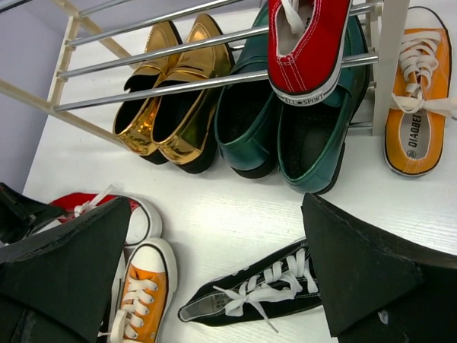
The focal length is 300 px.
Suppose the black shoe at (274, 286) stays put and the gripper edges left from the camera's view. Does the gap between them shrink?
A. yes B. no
B.

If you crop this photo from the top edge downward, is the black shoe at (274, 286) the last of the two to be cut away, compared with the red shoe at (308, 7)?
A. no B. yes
B.

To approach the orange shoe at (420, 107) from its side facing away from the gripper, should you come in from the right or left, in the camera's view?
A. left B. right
B.

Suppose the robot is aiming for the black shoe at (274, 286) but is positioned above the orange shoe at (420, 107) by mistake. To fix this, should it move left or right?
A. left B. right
A.

